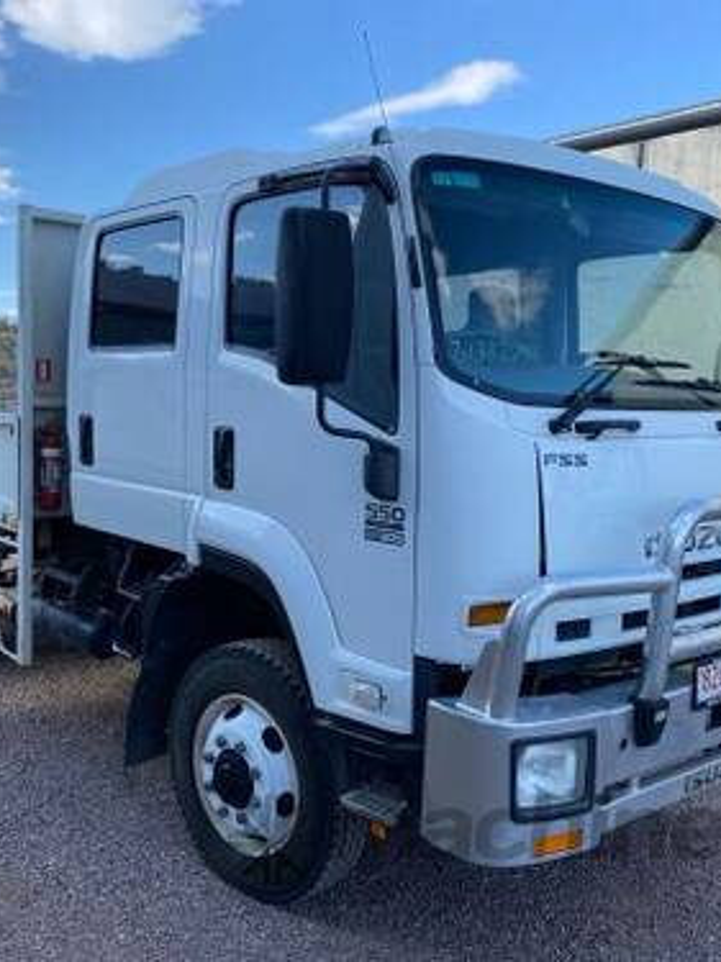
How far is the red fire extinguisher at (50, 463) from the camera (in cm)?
485.5
